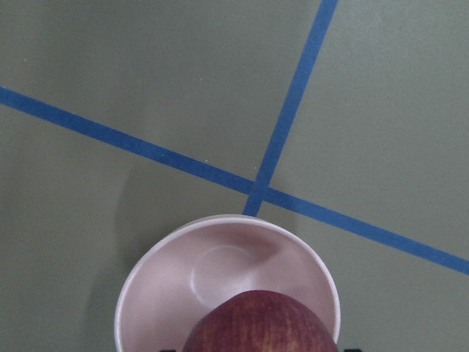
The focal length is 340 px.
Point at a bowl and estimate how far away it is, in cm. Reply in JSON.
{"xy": [218, 257], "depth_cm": 22.1}
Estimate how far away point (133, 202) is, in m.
0.23
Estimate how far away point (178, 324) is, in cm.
21.6
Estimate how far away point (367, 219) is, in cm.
24.0
